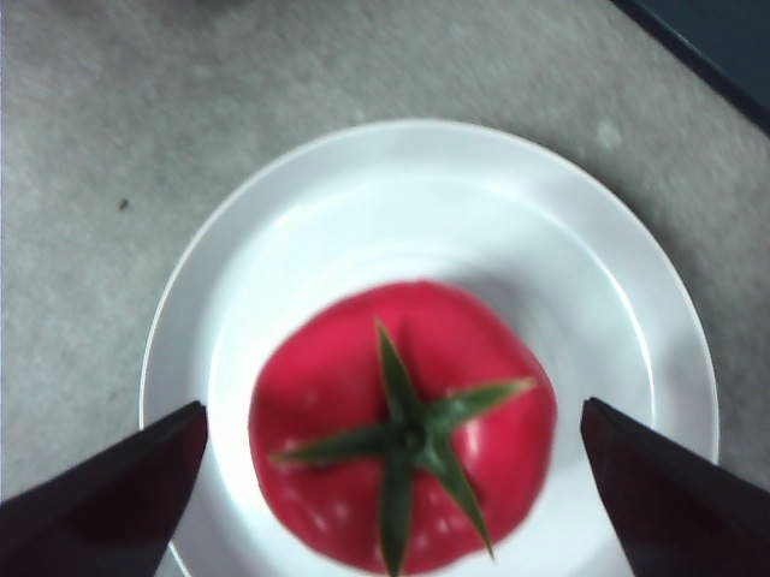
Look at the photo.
Q: Sideways adjustment for the tomato at (x=403, y=475)?
A: Right: 0.1 centimetres.
Q: How far is the tomato at (x=403, y=475) displaced vertically from the end effector's aim, in the end effector frame?
A: Down: 1.3 centimetres.
